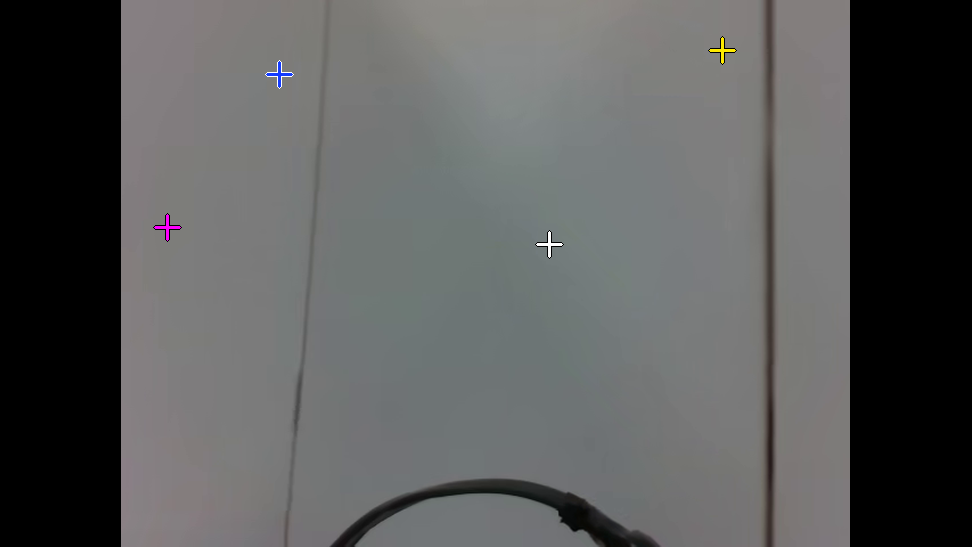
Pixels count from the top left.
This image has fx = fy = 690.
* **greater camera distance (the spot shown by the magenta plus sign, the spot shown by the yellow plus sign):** the spot shown by the magenta plus sign
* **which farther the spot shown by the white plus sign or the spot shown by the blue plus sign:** the spot shown by the blue plus sign
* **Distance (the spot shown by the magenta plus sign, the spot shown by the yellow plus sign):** 552 millimetres
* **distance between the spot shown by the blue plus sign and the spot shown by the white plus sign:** 330 millimetres
